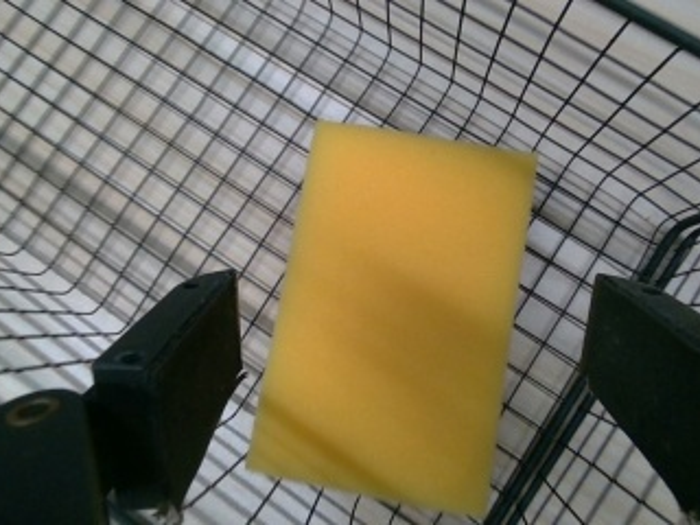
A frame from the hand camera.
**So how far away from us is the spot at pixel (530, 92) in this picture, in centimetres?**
17.6

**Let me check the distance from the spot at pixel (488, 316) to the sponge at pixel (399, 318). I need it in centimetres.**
2.5

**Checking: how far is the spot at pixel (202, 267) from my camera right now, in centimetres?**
18.1

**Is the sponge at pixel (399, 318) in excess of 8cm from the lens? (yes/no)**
Yes

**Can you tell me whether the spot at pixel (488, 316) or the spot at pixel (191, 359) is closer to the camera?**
spot at pixel (191, 359)

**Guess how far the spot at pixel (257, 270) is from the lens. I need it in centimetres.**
17.8

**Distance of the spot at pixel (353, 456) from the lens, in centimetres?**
12.6

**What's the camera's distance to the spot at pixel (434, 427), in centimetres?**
12.6

